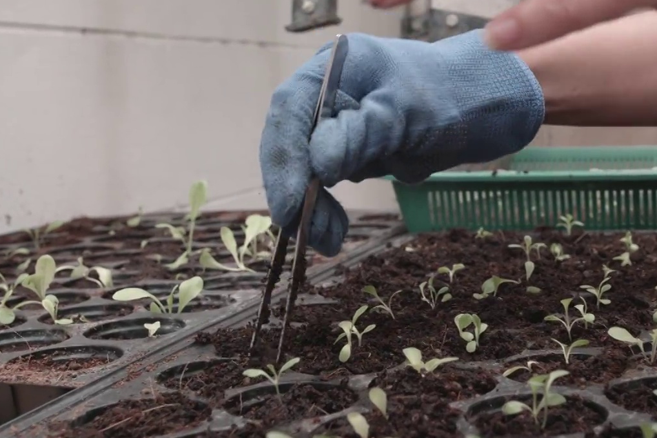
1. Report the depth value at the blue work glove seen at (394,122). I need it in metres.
Depth: 0.504 metres.
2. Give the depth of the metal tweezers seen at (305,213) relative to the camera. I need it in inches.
The metal tweezers seen at (305,213) sits about 18.0 inches away.
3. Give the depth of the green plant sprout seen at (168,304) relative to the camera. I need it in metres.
Depth: 0.549 metres.
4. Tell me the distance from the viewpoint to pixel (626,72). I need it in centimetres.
Depth: 58.6 centimetres.
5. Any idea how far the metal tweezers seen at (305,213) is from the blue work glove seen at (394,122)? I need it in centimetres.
About 7.1 centimetres, straight-line.
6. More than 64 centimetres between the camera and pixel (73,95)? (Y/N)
Y
